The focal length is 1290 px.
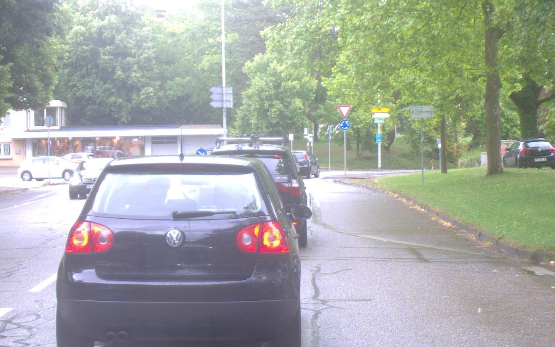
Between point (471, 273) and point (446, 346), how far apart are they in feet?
19.8

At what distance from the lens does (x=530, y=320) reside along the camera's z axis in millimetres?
11718

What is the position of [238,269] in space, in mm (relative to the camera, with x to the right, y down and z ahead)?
(-257, 629, 8504)

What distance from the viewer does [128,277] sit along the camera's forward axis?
27.7 feet

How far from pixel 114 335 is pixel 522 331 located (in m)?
3.89

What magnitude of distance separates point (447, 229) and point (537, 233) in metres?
5.30

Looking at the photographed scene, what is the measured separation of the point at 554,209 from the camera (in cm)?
2634

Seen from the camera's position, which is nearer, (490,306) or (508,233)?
(490,306)

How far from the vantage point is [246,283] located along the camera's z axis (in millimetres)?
8495

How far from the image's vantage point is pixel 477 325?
37.6ft

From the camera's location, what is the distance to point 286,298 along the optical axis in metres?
8.54

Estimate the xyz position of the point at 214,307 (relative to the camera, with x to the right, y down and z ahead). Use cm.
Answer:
(-41, 87, 842)

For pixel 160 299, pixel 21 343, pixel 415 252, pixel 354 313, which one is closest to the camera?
pixel 160 299

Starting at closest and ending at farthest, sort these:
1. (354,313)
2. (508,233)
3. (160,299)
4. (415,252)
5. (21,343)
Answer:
(160,299)
(21,343)
(354,313)
(415,252)
(508,233)

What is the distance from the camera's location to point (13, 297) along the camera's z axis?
43.5 ft

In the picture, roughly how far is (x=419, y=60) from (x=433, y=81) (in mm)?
8235

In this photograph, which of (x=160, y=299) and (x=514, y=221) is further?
(x=514, y=221)

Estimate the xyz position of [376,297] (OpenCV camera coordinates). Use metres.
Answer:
(1.03, 1.28, 13.42)

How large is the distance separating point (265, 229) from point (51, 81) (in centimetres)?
5085

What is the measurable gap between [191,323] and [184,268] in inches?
14.0

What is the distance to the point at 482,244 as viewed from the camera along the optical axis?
21.3 metres

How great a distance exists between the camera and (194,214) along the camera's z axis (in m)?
8.91

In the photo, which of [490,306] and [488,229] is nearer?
[490,306]
